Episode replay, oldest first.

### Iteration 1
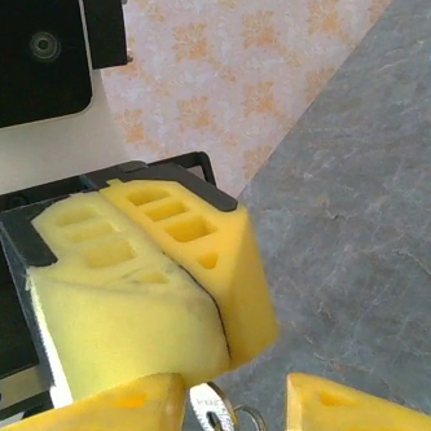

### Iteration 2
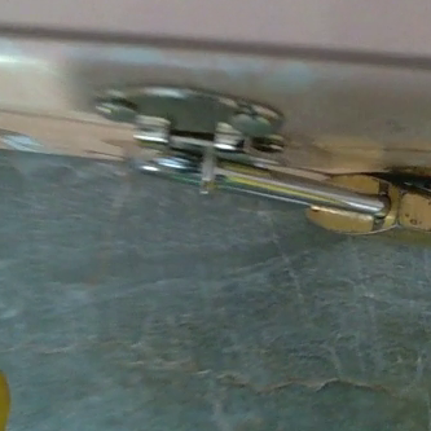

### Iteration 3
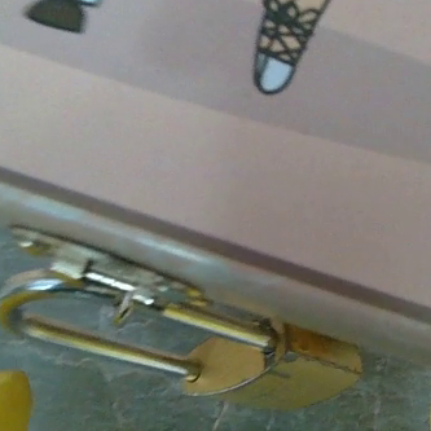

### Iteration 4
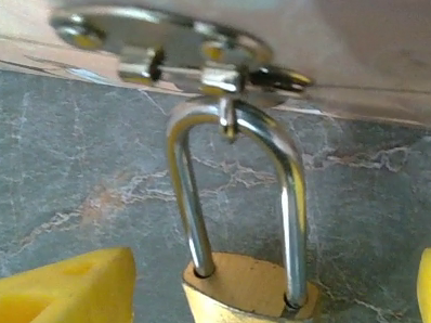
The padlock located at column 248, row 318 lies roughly 0.5 inches from the fingertips.
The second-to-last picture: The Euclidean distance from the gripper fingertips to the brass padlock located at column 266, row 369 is 0.3 inches.
